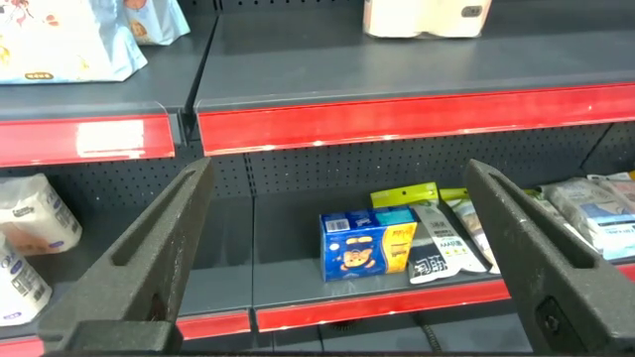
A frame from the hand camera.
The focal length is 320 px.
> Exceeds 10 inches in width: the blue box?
No.
